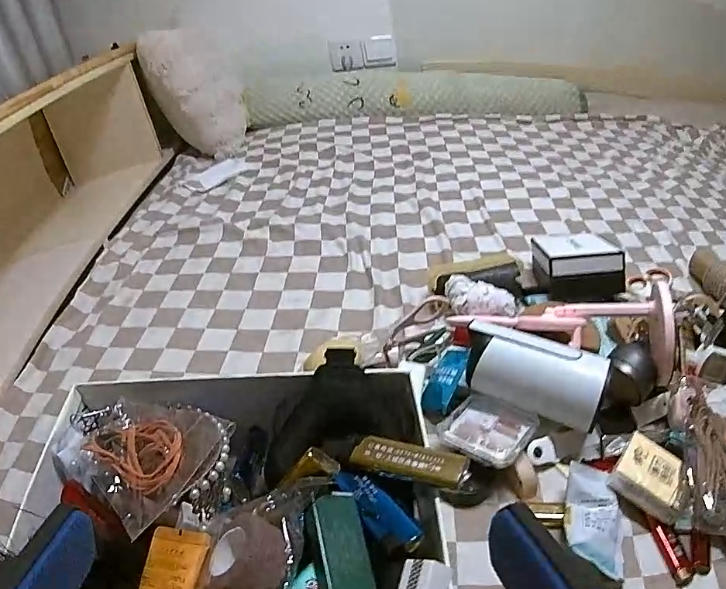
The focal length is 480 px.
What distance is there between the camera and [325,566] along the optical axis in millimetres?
206

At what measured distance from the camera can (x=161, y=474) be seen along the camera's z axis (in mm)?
228

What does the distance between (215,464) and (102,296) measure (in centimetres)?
45.4

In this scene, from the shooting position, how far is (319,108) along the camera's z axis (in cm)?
110.8

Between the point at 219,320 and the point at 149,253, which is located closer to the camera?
the point at 219,320

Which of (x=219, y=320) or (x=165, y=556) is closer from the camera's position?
(x=165, y=556)

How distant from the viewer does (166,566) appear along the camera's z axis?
7.84 inches

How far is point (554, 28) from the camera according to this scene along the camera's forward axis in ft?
3.592

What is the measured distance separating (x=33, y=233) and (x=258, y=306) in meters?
0.584

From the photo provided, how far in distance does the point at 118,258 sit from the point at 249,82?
715mm

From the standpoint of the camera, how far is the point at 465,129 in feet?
3.365

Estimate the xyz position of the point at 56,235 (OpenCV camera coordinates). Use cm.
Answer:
(-55.2, -13.0, 74.7)

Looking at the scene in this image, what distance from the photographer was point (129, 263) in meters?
0.657

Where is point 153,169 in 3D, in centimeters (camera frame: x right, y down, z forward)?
(-43.1, -28.0, 92.6)

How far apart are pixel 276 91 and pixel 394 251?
0.683m

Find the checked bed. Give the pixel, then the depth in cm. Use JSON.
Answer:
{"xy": [307, 206], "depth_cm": 77.3}

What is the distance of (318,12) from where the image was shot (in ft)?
3.572

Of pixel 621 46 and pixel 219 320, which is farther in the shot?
pixel 621 46

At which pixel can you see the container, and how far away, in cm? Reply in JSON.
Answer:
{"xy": [215, 387], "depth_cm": 32.5}
